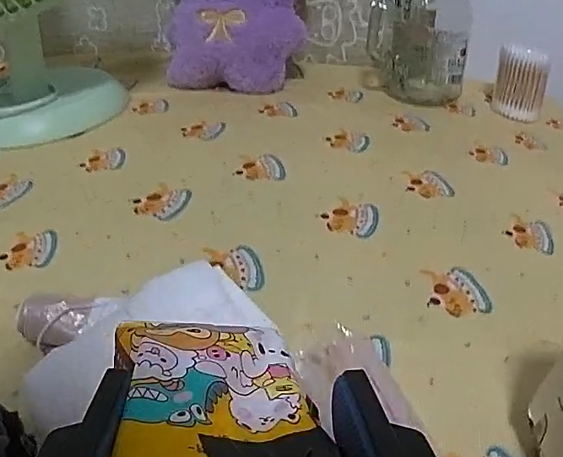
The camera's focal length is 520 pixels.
Q: The point at (249,314) is how far from the camera (m)? Use a full sentence.
A: The point at (249,314) is at a depth of 0.178 m.
Q: The point at (440,177) is how far from the camera (m)? Use a full sentence.
A: The point at (440,177) is at a depth of 0.369 m.
Q: The point at (143,312) is how far from the camera (m)? Use a full sentence.
A: The point at (143,312) is at a depth of 0.173 m.
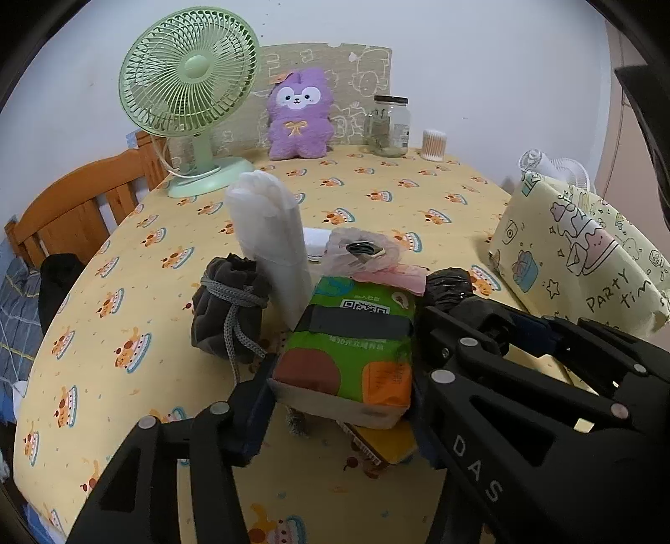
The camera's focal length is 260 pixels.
Q: The point at (228,279) is how far from the camera (m)? Use a full sentence.
A: The point at (228,279) is at a depth of 0.128 m.
Q: The point at (193,424) is how far from the camera (m)? Use a full sentence.
A: The point at (193,424) is at a depth of 0.063 m.
Q: The point at (184,255) is how far from the camera (m)? Use a full sentence.
A: The point at (184,255) is at a depth of 0.233 m.
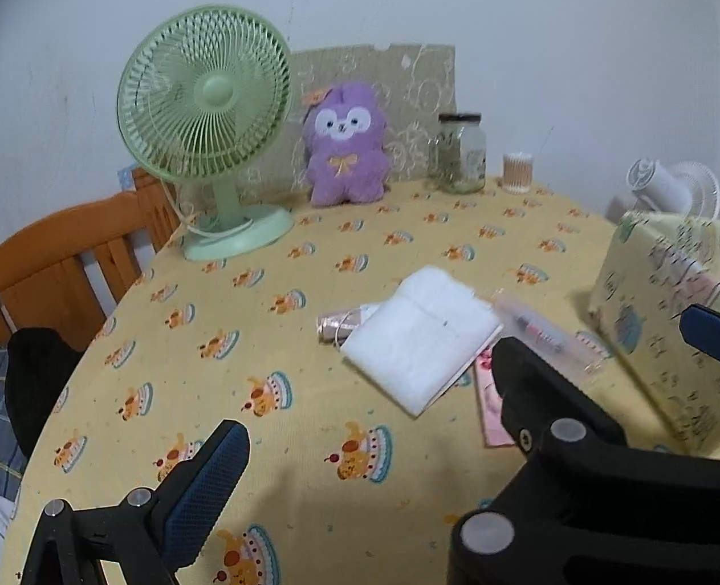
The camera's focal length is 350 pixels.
Q: The point at (252,537) is how far from the camera (m)? Use a full sentence.
A: The point at (252,537) is at a depth of 0.139 m.
Q: The point at (635,141) is how far from the camera (m)? Use a full sentence.
A: The point at (635,141) is at a depth of 0.636 m.
Q: The point at (202,552) is how far from the camera (m)? Use a full sentence.
A: The point at (202,552) is at a depth of 0.131 m.
